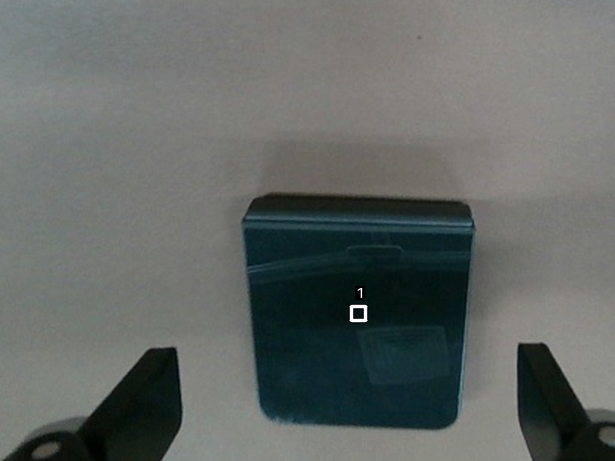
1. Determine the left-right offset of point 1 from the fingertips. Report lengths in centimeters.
Laterally, point 1 lies away from the gripper tips by 0.2 centimeters right.
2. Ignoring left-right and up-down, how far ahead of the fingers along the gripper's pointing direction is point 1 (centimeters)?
Looking down the gripper's axis, the fingertips are behind point 1 by 1.7 centimeters.
